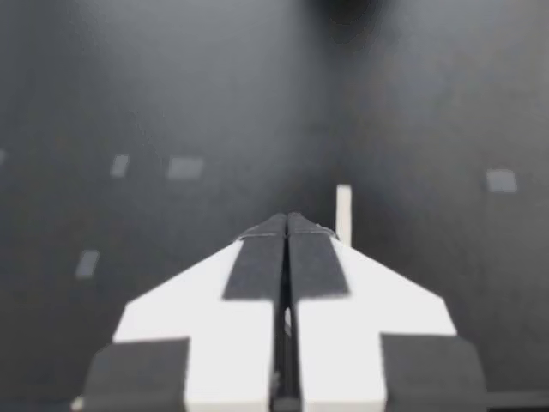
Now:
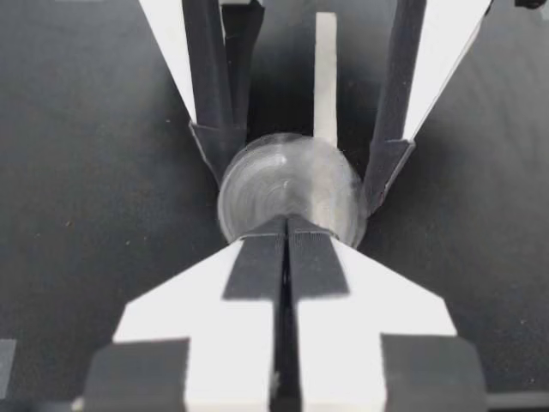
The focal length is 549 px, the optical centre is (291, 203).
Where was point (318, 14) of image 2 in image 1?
[338, 185]
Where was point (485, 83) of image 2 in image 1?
[449, 235]
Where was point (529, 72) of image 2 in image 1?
[479, 227]
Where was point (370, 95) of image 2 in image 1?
[373, 243]
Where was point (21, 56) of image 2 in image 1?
[148, 215]
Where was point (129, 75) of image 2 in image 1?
[216, 228]
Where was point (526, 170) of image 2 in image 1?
[475, 294]
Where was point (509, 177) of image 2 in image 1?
[464, 299]
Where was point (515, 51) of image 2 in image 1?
[470, 212]
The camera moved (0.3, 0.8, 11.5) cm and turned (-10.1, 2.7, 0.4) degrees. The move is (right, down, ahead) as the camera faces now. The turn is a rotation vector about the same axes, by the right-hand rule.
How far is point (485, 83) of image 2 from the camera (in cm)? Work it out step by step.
Match in image 1: (449, 235)
Lens distortion: small
Without the rotation = (449, 235) rotated by (10.1, -2.7, -0.4) degrees = (422, 137)
Shift in x = 422 − 485 = -63 px
Pixels from centre = 422 − 291 = 131 px
Depth = (focal length × move right − pixels from centre × move ahead) / shift = (549 × 0.3 − 131 × 11.5) / (-63) = (164.7 − 1506.5) / (-63) = -1341.8 / (-63) = 21.3 cm
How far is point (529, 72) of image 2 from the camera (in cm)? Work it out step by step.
Match in image 1: (479, 227)
Lens distortion: small
Without the rotation = (479, 227) rotated by (10.1, -2.7, -0.4) degrees = (452, 129)
Shift in x = 452 − 529 = -77 px
Pixels from centre = 452 − 291 = 161 px
Depth = (focal length × move right − pixels from centre × move ahead) / shift = (549 × 0.3 − 161 × 11.5) / (-77) = (164.7 − 1851.5) / (-77) = -1686.8 / (-77) = 21.9 cm
